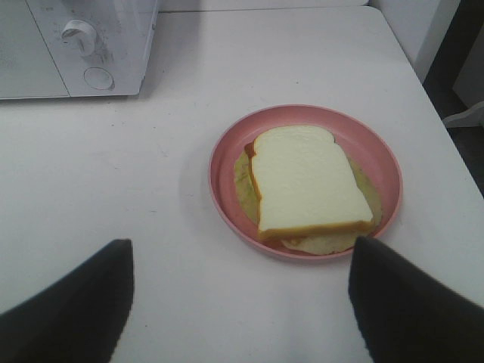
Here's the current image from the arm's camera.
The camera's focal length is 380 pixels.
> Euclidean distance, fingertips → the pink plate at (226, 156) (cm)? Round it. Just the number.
33
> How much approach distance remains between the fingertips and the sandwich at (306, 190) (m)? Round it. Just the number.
0.23
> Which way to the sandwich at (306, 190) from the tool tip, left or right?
right
